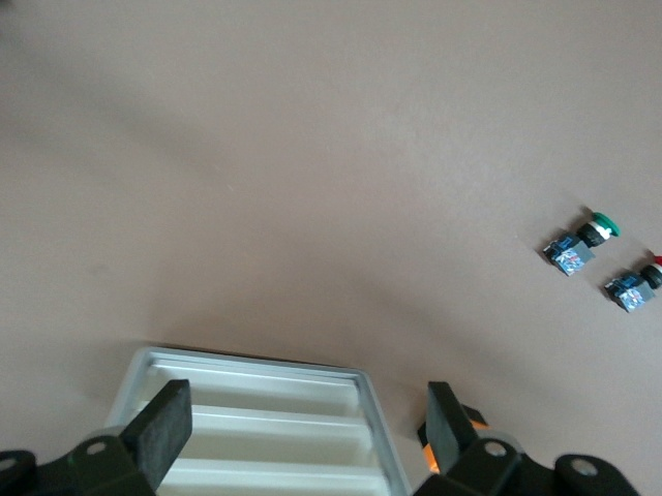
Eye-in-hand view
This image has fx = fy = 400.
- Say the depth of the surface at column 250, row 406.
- roughly 19.6 inches
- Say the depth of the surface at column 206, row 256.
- roughly 17.6 inches
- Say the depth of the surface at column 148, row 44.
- roughly 14.1 inches
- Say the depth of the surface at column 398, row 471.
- roughly 15.8 inches
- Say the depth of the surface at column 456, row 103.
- roughly 16.4 inches
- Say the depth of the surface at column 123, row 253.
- roughly 17.1 inches
